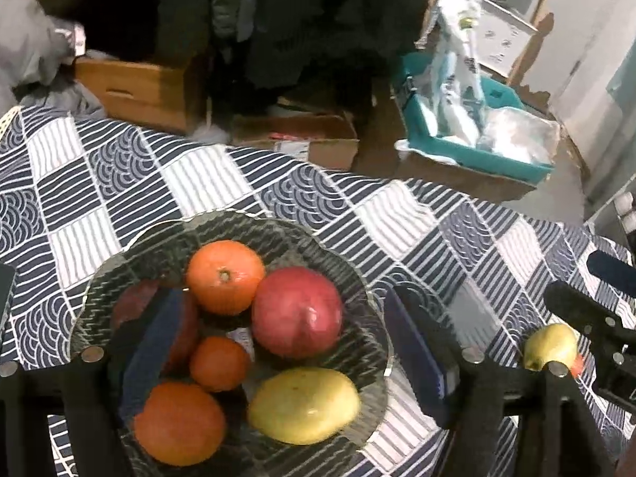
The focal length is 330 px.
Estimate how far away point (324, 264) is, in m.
0.271
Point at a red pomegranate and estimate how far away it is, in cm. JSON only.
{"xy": [297, 311], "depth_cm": 21.4}
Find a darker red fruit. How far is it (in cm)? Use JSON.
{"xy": [136, 301], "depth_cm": 20.9}
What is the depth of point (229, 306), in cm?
23.7
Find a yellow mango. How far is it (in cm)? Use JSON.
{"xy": [305, 404], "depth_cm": 17.9}
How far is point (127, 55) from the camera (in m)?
0.693
